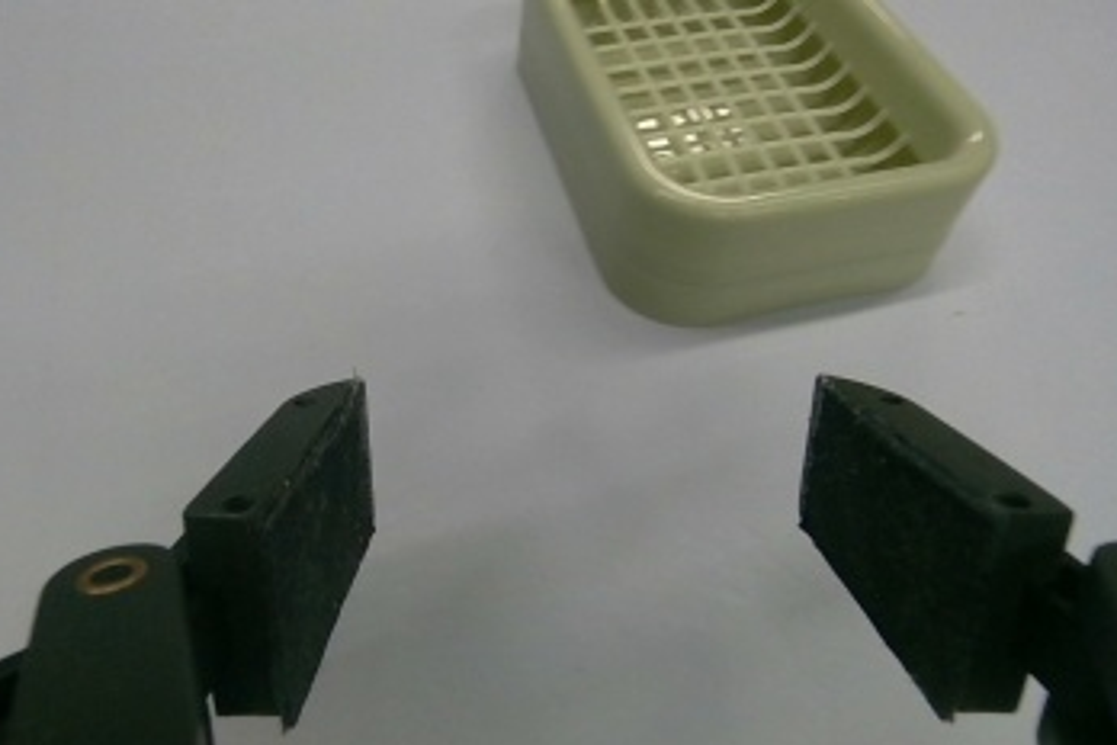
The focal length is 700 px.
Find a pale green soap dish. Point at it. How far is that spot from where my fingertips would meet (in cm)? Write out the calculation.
Where the fingertips would meet: at (576, 432), depth: about 11.4 cm
Pale green soap dish: at (768, 139), depth: about 17.4 cm
Ahead = object depth - fingertip depth = 17.4 - 11.4 = 6.0 cm
Right of the fingertips: about 5.3 cm
Down from the fingertips: about -6.9 cm
Straight-line distance = sqrt(ahead^2 + right^2 + down^2) = sqrt(6.0^2 + 5.3^2 + (-6.9)^2) = 10.6 cm
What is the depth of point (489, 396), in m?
0.149
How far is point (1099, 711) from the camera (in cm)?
5.8
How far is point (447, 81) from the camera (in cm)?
21.0
